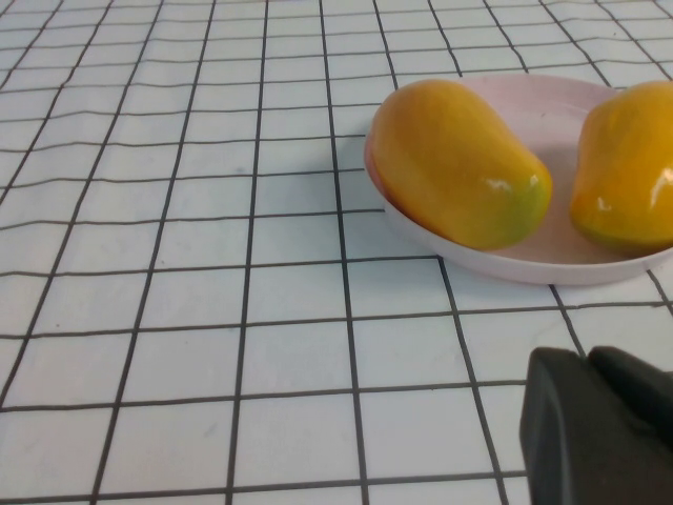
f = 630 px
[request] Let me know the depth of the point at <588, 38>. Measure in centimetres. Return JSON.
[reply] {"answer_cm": 48.7}
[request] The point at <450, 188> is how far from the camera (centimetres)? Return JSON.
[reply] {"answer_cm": 28.5}
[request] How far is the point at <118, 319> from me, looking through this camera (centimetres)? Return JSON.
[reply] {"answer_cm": 29.2}
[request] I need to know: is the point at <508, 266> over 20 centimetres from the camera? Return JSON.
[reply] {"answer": true}
